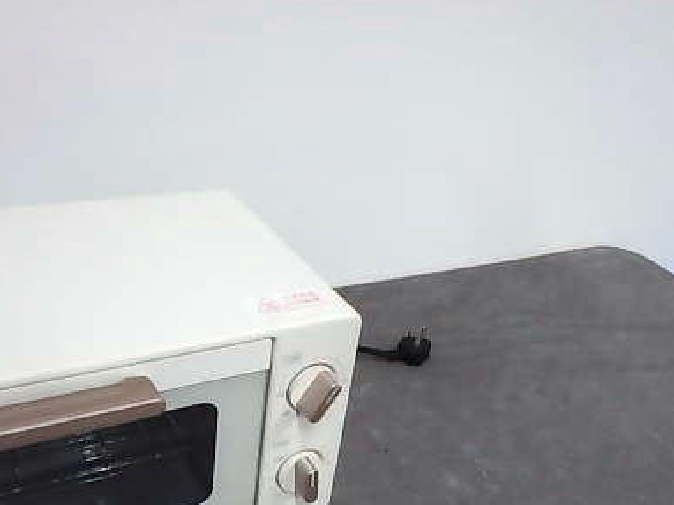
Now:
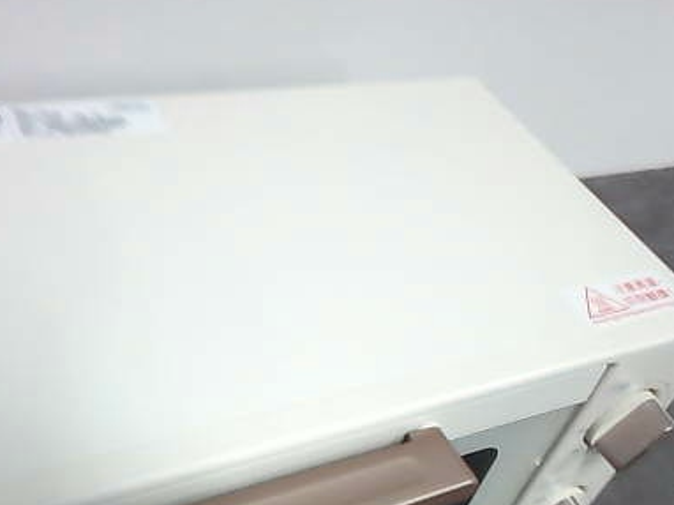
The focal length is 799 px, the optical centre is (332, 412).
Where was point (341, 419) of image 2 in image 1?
[71, 363]
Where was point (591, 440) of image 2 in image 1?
[294, 403]
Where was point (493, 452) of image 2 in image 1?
[211, 408]
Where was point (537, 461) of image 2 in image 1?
[259, 422]
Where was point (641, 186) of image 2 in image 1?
[450, 279]
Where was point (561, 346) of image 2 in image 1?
[237, 325]
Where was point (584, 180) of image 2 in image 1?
[404, 279]
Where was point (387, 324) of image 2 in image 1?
[120, 318]
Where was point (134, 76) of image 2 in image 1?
[11, 214]
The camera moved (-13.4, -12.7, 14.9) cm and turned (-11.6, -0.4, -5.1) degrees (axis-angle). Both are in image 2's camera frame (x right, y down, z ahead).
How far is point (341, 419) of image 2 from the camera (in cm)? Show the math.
Match in image 1: (71, 363)
Lens distortion: small
With the camera's turn undone = (71, 363) rotated by (11.6, 0.4, 5.1) degrees = (81, 173)
Shift in x = 81 - 341 = -260 px
Pixels from centre = 81 - 332 = -251 px
Depth = (focal length * move right - pixels from centre * move ahead) / shift = (799 * (-13.4) - (-251) * 14.9) / (-260) = (-10706.6 - (-3739.9)) / (-260) = -6966.7 / (-260) = 26.8 cm
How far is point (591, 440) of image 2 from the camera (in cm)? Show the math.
Match in image 1: (294, 403)
Lens distortion: small
With the camera's turn undone = (294, 403) rotated by (11.6, 0.4, 5.1) degrees = (307, 236)
Shift in x = 307 - 591 = -284 px
Pixels from centre = 307 - 332 = -25 px
Depth = (focal length * move right - pixels from centre * move ahead) / shift = (799 * (-13.4) - (-25) * 14.9) / (-284) = (-10706.6 - (-372.5)) / (-284) = -10334.1 / (-284) = 36.4 cm
